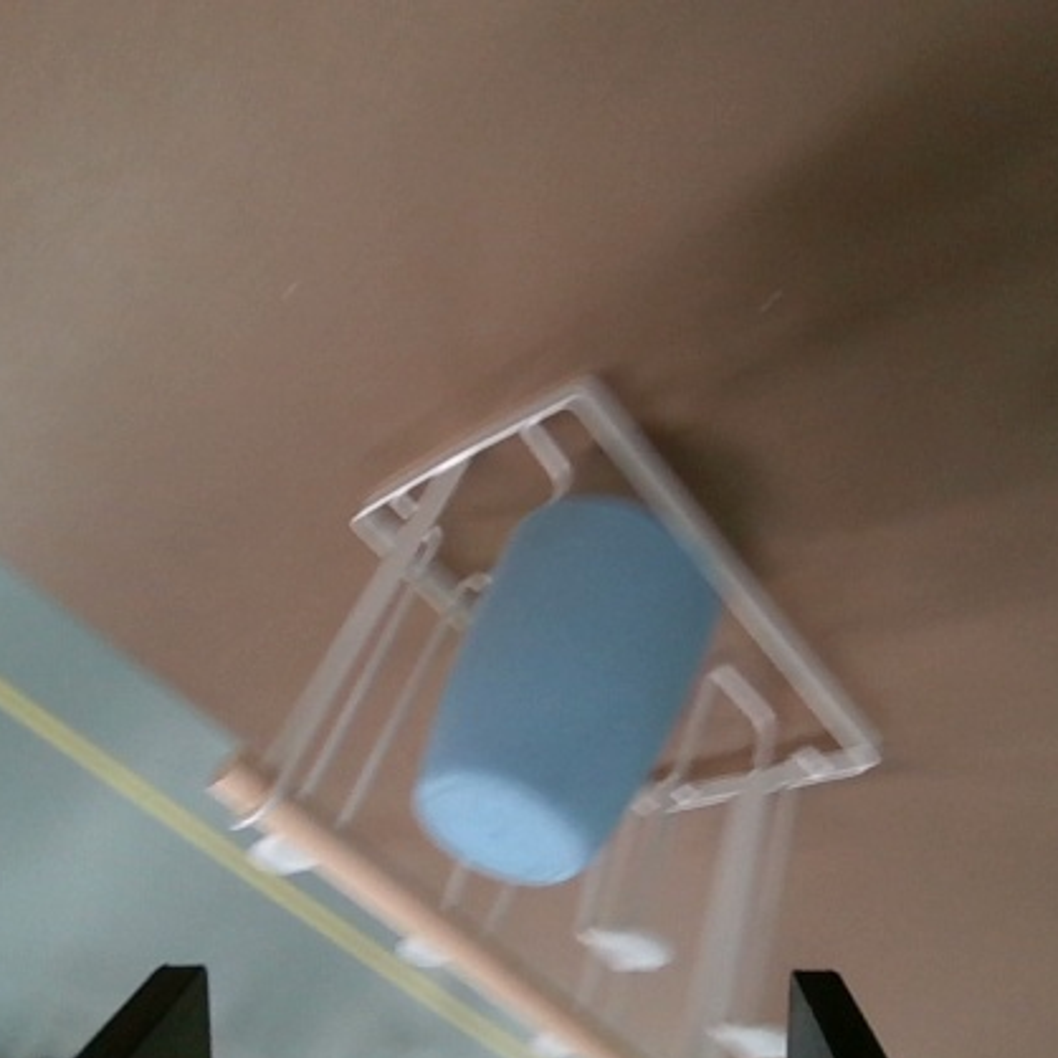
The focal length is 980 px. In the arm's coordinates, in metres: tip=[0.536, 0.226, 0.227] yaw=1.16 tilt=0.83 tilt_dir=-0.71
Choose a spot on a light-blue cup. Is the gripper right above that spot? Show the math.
Light-blue cup: pixel (596, 618)
Going straight down, the gripper lands at: (743, 290)
Gap right in the image ≈ -0.025 m
Gap up in the image ≈ -0.073 m
Image right, in the arm's axes = (cos(yaw), sin(yaw)) = (cos(1.16), sin(1.16)) = (0.399, 0.917)
Image up, in the arm's axes = (-sin(yaw), cos(yaw)) = (-0.917, 0.399)
Move = gap right * image right + gap up * image up = -0.025 * (0.399, 0.917) + (-0.073) * (-0.917, 0.399) = (0.057, -0.052) m
Target = tip + move = (0.536, 0.226) + (0.057, -0.052) = (0.593, 0.174) m
Distance to move = sqrt(0.057^2 + (-0.052)^2) = 0.077 m
Lined up (within 0.02 m)? 0.077 >= 0.02, so no
